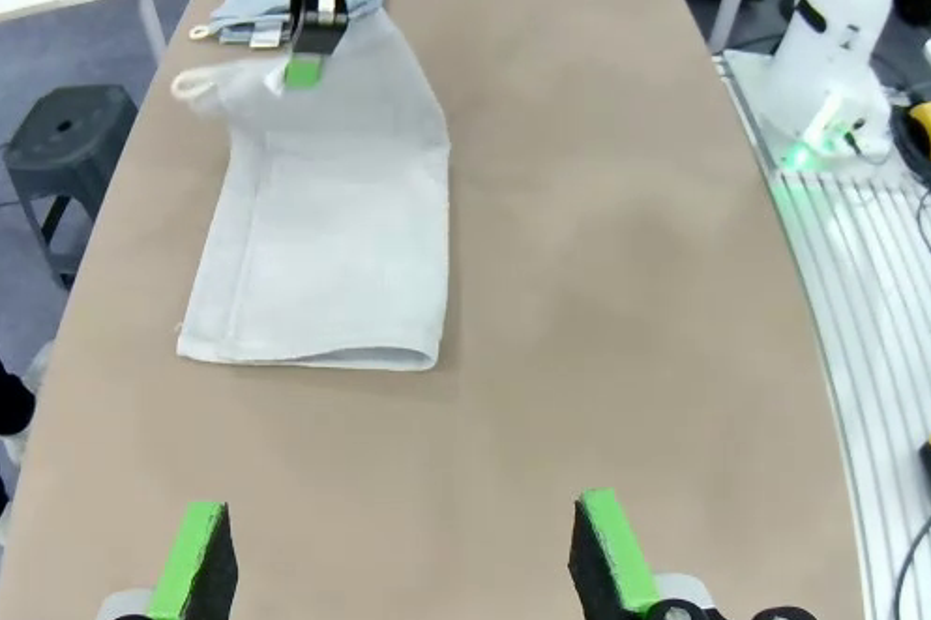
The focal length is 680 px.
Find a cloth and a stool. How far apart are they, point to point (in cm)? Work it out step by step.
Cloth: pixel (323, 265), depth ≈ 51.2 cm
Stool: pixel (64, 148), depth ≈ 124.7 cm
Offset in the image plane ≈ 71.9 cm
Depth offset = 124.7 − 51.2 = 73.5 cm
Total distance = √(offset in the image plane² + depth offset²) = √(71.9² + 73.5²) = 102.8 cm
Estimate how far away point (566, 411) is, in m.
0.447
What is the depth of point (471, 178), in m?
0.556
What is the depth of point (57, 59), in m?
2.139
